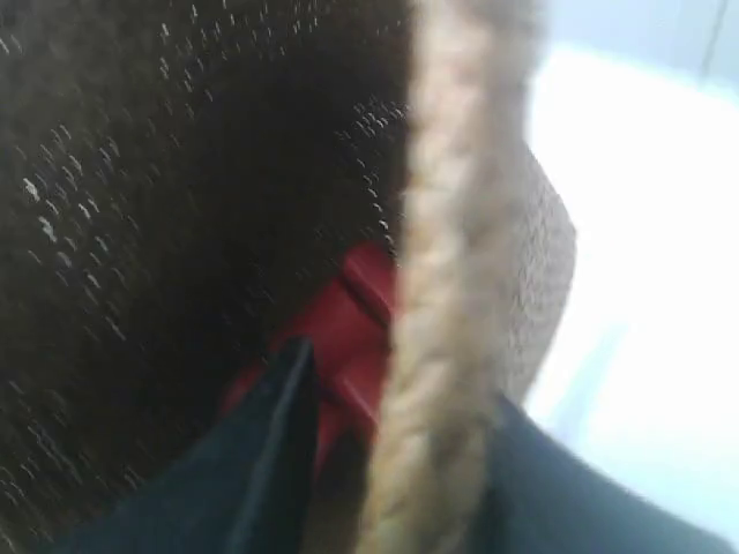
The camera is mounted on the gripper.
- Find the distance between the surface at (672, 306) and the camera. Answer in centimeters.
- 52.4 centimeters
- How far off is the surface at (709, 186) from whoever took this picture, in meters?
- 0.606 meters
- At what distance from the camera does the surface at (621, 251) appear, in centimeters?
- 57.2 centimeters
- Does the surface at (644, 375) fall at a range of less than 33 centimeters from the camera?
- no
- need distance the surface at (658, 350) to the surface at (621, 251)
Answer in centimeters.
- 11.4 centimeters
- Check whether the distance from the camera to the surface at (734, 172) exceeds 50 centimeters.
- yes
